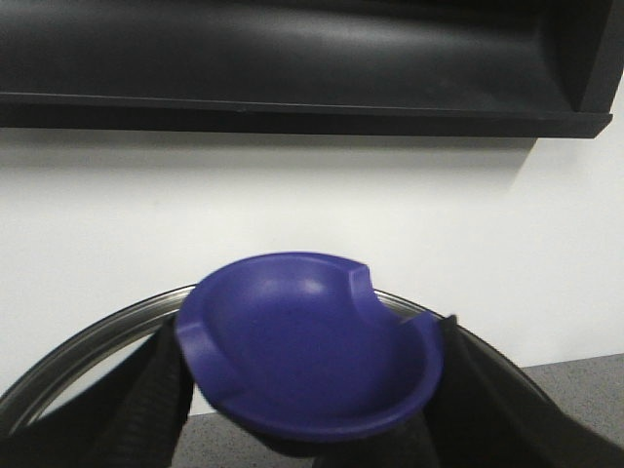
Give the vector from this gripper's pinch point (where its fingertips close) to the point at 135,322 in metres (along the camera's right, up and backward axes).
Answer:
(-0.063, -0.006, -0.058)

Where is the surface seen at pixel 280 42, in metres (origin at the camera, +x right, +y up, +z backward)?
(-0.024, 0.125, -0.351)

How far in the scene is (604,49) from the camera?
1.253 feet

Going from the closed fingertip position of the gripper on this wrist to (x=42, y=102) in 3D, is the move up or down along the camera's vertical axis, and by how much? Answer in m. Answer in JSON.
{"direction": "up", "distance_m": 0.102}

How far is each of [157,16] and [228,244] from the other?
0.19 m

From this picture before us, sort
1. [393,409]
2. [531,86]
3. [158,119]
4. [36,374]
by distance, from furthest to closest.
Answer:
[531,86]
[158,119]
[36,374]
[393,409]

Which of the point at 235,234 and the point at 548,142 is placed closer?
the point at 235,234

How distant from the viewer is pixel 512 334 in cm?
56.7

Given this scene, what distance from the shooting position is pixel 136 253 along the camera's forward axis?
1.352 ft

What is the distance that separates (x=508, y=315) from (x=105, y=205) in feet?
1.45

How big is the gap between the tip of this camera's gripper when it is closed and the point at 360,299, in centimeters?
2.1

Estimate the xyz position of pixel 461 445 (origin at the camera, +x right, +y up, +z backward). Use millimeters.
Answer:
(28, -44, -92)

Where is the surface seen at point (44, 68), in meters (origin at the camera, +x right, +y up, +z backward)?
(-0.171, 0.093, -0.309)

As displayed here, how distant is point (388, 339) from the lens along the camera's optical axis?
11.7cm

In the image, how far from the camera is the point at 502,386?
85mm

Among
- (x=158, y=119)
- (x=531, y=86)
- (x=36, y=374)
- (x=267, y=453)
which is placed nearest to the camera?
(x=36, y=374)

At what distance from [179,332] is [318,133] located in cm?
27.3

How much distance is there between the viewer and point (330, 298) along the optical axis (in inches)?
5.15

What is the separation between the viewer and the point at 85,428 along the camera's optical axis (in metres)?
0.07

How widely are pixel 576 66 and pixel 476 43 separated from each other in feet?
0.28

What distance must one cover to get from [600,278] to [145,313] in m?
0.56

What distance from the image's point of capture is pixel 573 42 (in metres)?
0.40

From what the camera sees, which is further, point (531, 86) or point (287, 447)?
point (531, 86)

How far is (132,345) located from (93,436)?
0.12m

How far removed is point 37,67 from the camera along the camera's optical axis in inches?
12.12

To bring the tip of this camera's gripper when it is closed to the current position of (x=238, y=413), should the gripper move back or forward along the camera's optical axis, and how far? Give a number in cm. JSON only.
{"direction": "back", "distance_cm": 2.4}

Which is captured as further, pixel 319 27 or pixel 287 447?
pixel 319 27
